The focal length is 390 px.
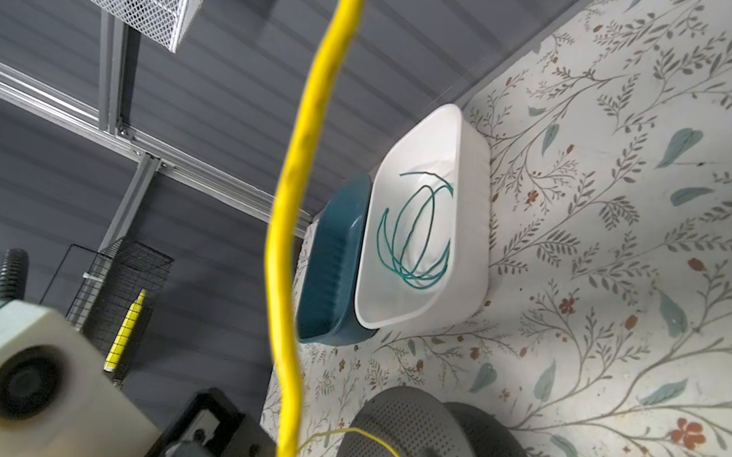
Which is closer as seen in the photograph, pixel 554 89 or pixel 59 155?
pixel 554 89

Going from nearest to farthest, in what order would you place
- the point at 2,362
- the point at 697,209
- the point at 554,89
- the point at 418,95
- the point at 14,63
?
the point at 2,362, the point at 697,209, the point at 554,89, the point at 418,95, the point at 14,63

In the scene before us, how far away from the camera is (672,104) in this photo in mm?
308

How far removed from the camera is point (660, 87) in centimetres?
32.2

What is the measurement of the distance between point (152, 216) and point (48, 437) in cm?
78.5

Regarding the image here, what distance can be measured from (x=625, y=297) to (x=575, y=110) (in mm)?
184

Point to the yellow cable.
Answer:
(294, 183)

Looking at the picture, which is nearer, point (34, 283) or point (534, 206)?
point (534, 206)

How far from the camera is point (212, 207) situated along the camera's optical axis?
0.879 m

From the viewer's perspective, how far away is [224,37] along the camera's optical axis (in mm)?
582

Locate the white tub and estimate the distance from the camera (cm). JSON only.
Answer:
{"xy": [467, 140], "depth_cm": 42.3}

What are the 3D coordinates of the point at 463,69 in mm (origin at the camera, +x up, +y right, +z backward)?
(211, 137, -570)

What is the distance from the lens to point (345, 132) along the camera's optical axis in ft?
2.348

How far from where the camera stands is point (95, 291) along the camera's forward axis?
0.677 metres

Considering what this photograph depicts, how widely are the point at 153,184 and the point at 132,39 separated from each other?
299 millimetres

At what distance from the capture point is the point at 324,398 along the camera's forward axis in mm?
567

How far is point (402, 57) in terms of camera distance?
0.567m

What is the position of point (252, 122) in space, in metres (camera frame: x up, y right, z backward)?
(0.185, -0.217, -0.732)

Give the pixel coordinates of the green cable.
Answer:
[415, 236]

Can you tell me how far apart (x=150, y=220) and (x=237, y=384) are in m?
0.371
